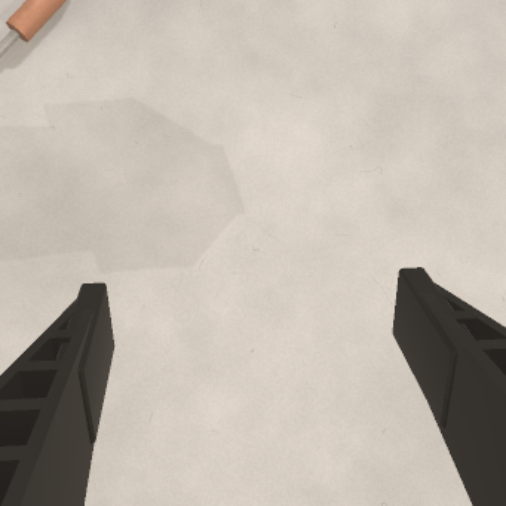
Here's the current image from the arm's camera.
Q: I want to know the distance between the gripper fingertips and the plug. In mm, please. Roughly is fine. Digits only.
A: 146
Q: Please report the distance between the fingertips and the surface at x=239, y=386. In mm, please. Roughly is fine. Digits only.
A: 72
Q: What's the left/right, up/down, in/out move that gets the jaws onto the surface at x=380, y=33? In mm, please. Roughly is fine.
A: 63 to the right, then 50 up, then 119 forward
